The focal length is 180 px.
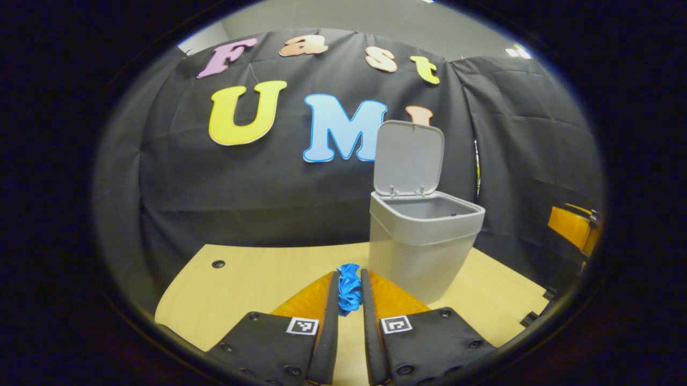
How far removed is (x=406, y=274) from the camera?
282mm

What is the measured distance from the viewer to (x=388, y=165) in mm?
444

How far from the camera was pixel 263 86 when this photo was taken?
542mm

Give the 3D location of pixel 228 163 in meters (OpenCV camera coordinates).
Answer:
(-0.480, -0.171, 0.591)

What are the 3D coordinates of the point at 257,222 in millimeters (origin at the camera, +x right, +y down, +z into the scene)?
(-372, 117, 676)

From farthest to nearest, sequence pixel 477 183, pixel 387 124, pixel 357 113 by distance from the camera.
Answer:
pixel 477 183, pixel 357 113, pixel 387 124

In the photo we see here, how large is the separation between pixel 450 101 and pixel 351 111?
0.70 meters

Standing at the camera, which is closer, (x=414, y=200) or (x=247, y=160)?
(x=414, y=200)

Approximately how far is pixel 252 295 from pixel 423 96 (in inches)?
48.95

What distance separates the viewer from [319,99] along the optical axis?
0.62 m

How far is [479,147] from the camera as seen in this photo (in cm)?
74.6

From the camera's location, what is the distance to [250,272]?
18.38 inches

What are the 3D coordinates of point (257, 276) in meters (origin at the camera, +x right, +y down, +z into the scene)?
(-0.275, 0.284, 0.450)

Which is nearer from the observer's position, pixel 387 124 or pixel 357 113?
pixel 387 124

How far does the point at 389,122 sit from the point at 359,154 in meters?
0.32

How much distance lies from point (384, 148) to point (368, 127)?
34.0 centimetres

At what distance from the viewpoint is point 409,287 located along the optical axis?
0.29m

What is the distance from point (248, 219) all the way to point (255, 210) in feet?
0.19

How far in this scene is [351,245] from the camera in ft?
2.27

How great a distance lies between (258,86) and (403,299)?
887mm

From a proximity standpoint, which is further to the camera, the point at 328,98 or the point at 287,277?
the point at 328,98

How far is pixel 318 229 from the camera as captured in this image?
74.2 centimetres

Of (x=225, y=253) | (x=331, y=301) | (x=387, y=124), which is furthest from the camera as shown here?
(x=225, y=253)
